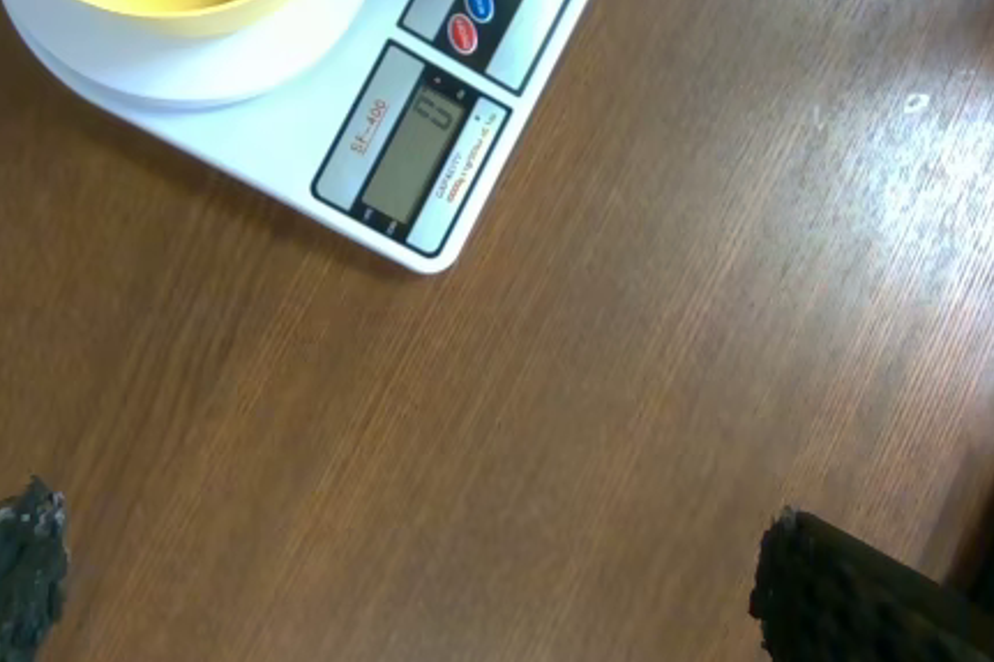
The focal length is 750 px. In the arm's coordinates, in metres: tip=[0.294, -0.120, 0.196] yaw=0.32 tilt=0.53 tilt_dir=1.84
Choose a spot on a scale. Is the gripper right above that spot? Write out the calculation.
Scale: pixel (358, 104)
Going straight down, the gripper lands at: (403, 404)
Gap right in the picture: about -0.019 m
Gap up in the picture: about 0.115 m
Picture right, in the arm's axes = (cos(yaw), sin(yaw)) = (cos(0.32), sin(0.32)) = (0.949, 0.315)
Picture up, in the arm's axes = (-sin(yaw), cos(yaw)) = (-0.315, 0.949)
Move = gap right * picture right + gap up * picture up = -0.019 * (0.949, 0.315) + 0.115 * (-0.315, 0.949) = (-0.054, 0.103) m
Goal = tip + move = (0.294, -0.120) + (-0.054, 0.103) = (0.240, -0.017) m
Distance to move = sqrt((-0.054)^2 + 0.103^2) = 0.116 m
Lined up (within 0.02 m)? 0.116 >= 0.02, so no
